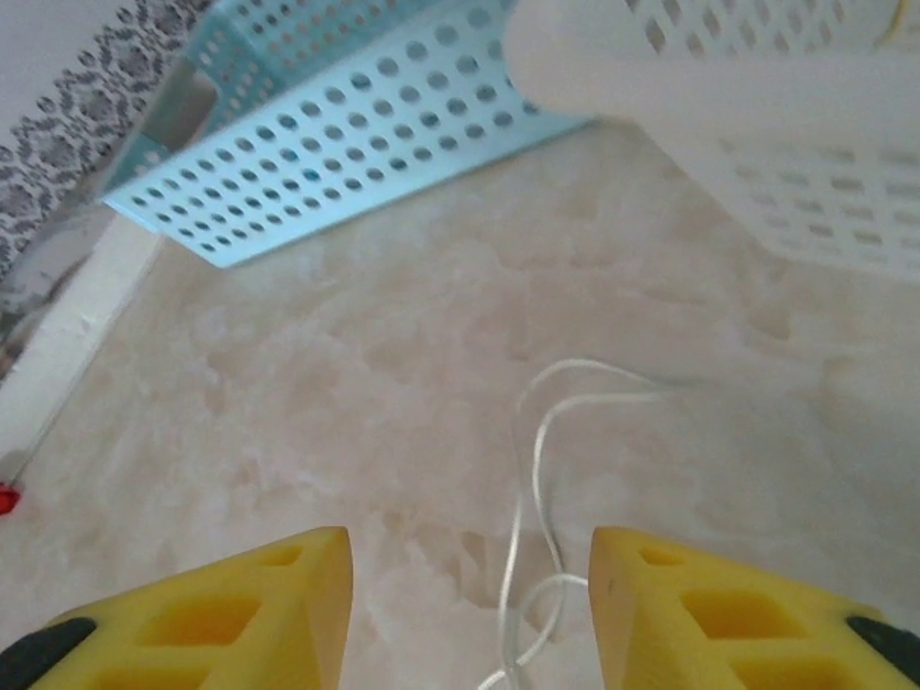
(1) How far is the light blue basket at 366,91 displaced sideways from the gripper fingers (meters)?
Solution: Around 0.04 meters left.
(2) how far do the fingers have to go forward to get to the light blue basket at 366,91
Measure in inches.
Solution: 8 inches.
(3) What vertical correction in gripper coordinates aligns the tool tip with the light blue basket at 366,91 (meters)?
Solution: Shift 0.05 meters up.
